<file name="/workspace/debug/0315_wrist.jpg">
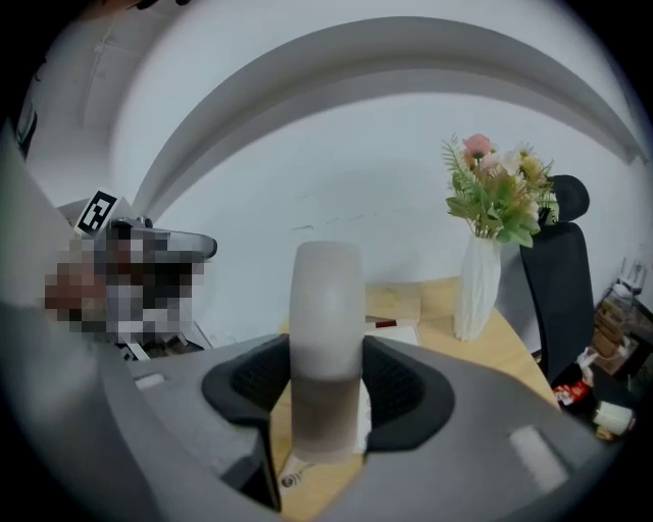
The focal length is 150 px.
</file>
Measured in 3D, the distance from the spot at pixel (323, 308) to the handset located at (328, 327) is 1.3 cm.
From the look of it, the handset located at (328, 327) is 9.5 cm from the camera.
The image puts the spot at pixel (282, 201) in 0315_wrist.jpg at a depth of 50.0 cm.
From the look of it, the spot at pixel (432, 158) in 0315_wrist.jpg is 34.2 cm from the camera.
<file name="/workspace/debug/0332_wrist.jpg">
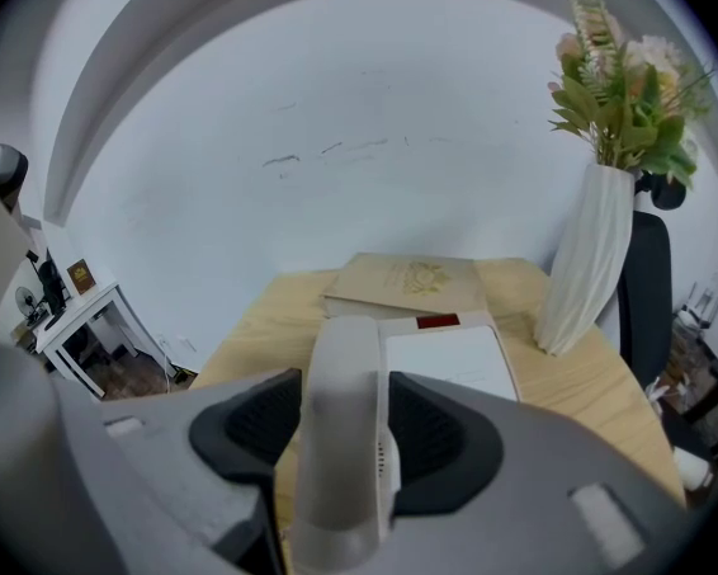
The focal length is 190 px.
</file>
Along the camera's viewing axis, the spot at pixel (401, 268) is 31.3 cm out.
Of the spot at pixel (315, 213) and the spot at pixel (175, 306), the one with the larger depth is the spot at pixel (175, 306).
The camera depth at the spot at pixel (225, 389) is 6.4 cm.
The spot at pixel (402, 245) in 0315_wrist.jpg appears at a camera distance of 45.1 cm.
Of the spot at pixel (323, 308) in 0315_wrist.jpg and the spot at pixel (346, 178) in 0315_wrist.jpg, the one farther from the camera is the spot at pixel (346, 178) in 0315_wrist.jpg.
